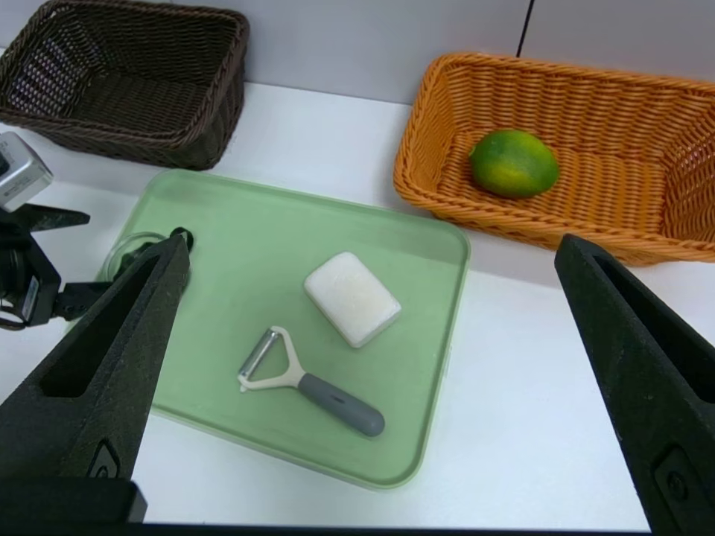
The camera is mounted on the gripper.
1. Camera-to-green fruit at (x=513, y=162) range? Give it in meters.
0.466 metres
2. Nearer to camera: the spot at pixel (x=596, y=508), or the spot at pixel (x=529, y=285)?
the spot at pixel (x=596, y=508)
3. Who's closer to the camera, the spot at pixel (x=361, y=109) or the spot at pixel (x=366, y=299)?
the spot at pixel (x=366, y=299)
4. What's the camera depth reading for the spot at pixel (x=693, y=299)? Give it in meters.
0.474 metres
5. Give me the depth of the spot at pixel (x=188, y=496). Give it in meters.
0.417 metres
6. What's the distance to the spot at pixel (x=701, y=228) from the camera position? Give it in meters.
0.440 metres
